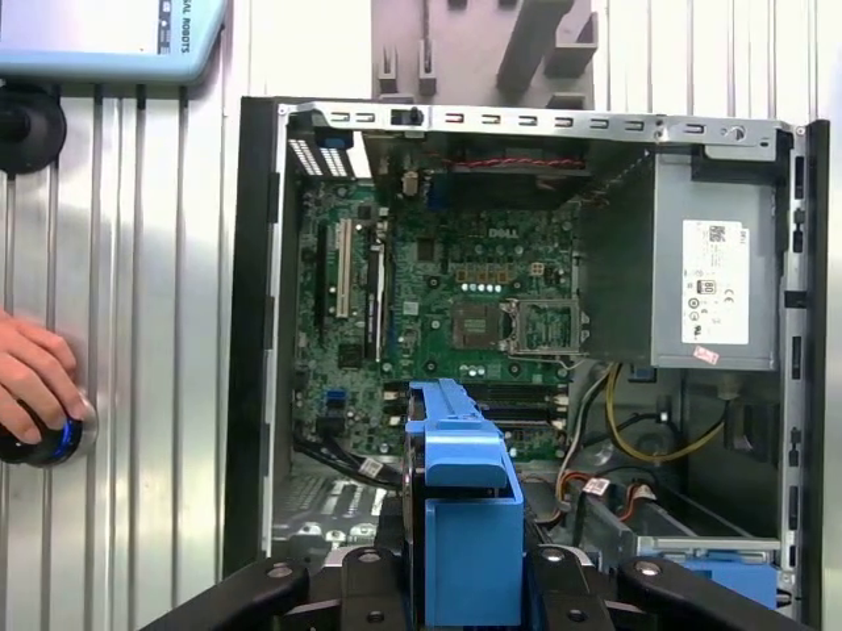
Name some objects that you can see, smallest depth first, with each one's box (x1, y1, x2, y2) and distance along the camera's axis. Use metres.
- blue plastic drive caddy: [407, 379, 524, 627]; 0.113 m
- blue plastic drive caddy: [681, 552, 778, 609]; 0.312 m
- green motherboard: [295, 183, 583, 461]; 0.466 m

